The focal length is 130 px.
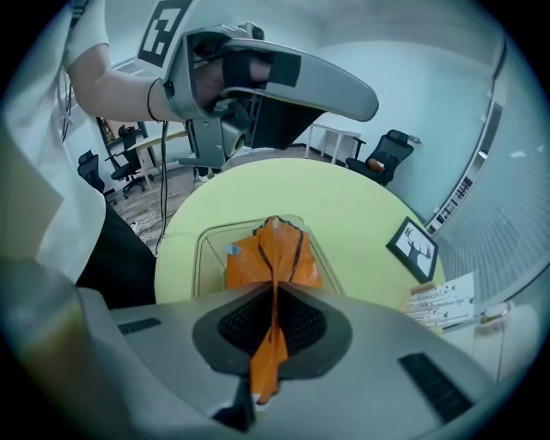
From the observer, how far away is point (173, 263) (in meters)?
0.213

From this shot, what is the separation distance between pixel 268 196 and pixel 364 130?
243.4 centimetres

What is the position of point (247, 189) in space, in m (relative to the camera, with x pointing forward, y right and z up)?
(0.401, -0.091, 0.086)

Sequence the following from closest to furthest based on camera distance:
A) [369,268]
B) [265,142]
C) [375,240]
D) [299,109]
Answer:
[299,109]
[265,142]
[369,268]
[375,240]

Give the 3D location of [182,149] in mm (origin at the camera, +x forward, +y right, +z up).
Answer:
(2047, -1851, 1314)

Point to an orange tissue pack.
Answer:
(273,254)

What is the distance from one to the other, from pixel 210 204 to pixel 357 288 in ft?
1.358

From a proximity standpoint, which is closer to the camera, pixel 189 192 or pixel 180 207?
pixel 180 207

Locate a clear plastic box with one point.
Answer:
(202, 256)

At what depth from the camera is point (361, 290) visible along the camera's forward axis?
210 millimetres

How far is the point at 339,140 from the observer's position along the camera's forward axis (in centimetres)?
171.8

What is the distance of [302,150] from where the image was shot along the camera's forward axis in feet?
9.574

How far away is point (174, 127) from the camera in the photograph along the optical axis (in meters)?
1.540

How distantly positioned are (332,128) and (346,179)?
72.68 inches

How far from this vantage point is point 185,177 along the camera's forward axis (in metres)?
1.897

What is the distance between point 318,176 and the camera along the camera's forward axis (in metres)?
0.502

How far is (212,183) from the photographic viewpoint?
410mm

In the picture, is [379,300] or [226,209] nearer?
[379,300]

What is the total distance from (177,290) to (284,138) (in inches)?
11.82
